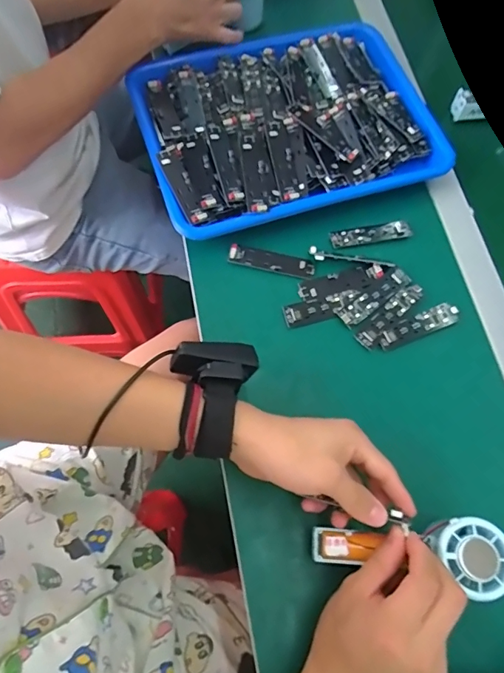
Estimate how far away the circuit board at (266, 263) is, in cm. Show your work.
Edges: (228, 252), (315, 271)
Physical size: about 9.6 cm
Apparent size = sqrt((315 - 228)^2 + (271 - 252)^2) = 89 px
Focal length: about 450 px
Distance = focal length * physical size / apparent size = 450 * 9.6 / 89 = 48.5 cm
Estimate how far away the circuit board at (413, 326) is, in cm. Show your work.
Edges: (378, 344), (459, 311)
Physical size: about 9.2 cm
Apparent size = sqrt((459 - 378)^2 + (344 - 311)^2) = 87 px
Distance = focal length * physical size / apparent size = 450 * 9.2 / 87 = 47.6 cm
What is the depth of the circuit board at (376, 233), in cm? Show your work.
Edges: (330, 241), (410, 228)
Physical size: about 9.2 cm
Apparent size = sqrt((410 - 330)^2 + (241 - 228)^2) = 81 px
Distance = focal length * physical size / apparent size = 450 * 9.2 / 81 = 51.1 cm
